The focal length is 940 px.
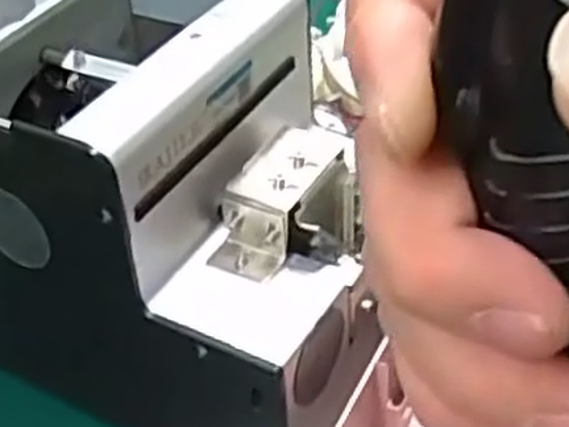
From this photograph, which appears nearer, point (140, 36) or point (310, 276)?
point (310, 276)

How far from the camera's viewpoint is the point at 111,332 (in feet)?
1.091

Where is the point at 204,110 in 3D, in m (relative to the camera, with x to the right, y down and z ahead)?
(-0.027, -0.035, 0.316)

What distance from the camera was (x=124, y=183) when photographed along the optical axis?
0.288 metres

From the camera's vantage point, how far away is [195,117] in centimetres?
31.2

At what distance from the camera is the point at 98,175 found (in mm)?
284

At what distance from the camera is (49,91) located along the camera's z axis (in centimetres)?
38.0

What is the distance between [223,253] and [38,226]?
0.217 feet

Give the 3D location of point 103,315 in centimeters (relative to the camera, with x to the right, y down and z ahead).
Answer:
(-6.4, 3.6, 32.8)

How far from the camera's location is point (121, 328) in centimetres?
32.7

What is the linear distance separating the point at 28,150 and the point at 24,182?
0.015 metres

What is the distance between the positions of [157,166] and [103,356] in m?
0.086

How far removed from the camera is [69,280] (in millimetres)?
325

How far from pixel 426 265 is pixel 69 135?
0.162 metres

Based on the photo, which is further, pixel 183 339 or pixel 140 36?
pixel 140 36

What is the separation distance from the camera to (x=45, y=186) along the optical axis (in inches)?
11.78

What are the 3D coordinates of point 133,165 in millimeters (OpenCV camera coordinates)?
(-47, -15, 289)

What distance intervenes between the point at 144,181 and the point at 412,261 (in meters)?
0.157

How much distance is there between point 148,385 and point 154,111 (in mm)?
107

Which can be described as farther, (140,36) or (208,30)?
(140,36)

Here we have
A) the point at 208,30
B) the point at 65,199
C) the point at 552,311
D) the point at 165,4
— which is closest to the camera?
the point at 552,311

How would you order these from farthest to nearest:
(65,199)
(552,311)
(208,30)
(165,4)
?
(165,4) > (208,30) > (65,199) > (552,311)

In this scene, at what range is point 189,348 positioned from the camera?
0.315 meters
